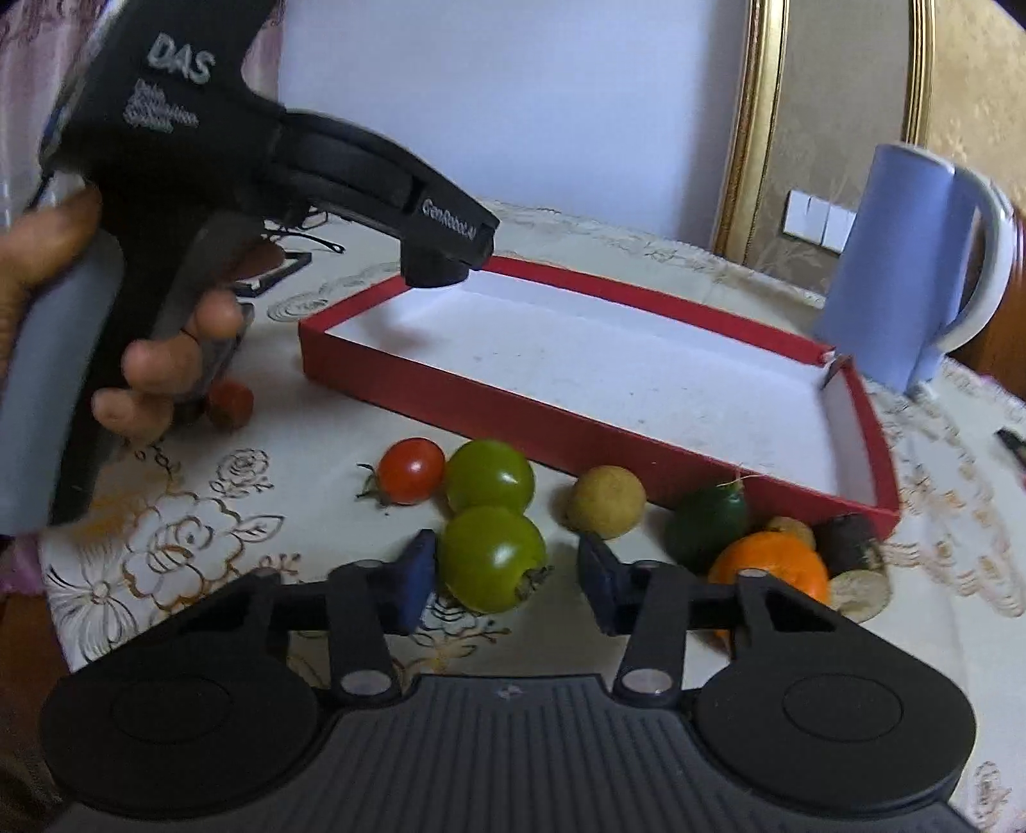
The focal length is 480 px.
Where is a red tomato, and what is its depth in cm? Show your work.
Position in the image: (411, 471)
Endpoints: (394, 505), (424, 438)
Apparent span = √((424 - 394)² + (505 - 438)²) = 73 px
Actual span ≈ 2.9 cm
Depth = focal length × actual span / apparent span = 480 × 2.9 / 73 = 19.1 cm
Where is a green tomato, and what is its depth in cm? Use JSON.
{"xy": [492, 558], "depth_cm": 14.0}
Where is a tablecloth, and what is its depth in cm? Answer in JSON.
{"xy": [193, 513], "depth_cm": 17.0}
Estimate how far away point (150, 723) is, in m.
0.04
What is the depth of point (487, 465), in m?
0.17
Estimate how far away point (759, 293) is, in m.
0.52
